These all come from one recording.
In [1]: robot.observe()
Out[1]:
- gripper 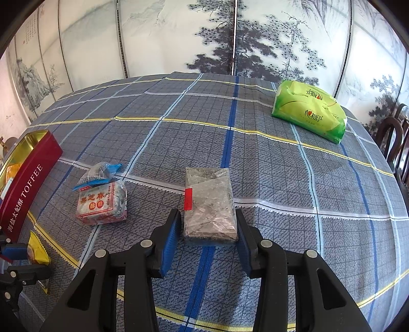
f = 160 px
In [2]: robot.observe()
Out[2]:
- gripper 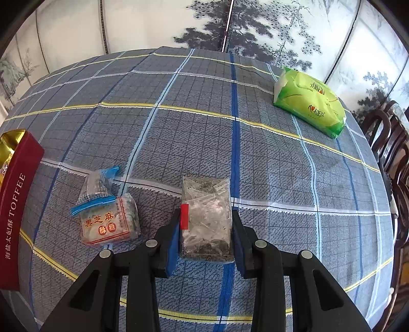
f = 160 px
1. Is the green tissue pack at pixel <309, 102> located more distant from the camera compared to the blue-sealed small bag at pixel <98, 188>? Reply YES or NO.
YES
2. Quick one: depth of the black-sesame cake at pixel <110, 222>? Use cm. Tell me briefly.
9.5 centimetres, roughly.
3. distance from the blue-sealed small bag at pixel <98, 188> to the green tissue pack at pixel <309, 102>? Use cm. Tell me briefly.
28.2 centimetres
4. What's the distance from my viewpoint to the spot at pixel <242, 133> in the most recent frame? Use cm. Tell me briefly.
Close to 18.1 centimetres.
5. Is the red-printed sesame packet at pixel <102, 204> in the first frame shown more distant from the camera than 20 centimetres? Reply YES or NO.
NO
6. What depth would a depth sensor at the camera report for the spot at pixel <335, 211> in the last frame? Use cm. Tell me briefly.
Approximately 14.4 centimetres.
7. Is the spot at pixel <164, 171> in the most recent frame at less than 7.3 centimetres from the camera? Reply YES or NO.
NO
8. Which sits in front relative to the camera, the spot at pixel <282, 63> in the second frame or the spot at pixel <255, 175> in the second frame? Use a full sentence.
I'd say the spot at pixel <255, 175> in the second frame.
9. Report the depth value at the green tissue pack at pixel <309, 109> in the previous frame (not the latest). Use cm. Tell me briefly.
Estimated at 18.9 centimetres.
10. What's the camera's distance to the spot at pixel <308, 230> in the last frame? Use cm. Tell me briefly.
Its depth is about 13.0 centimetres.
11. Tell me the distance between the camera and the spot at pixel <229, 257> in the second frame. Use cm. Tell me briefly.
About 9.0 centimetres.
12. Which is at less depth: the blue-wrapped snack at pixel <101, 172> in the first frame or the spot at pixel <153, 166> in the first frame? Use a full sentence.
The blue-wrapped snack at pixel <101, 172> in the first frame is closer to the camera.
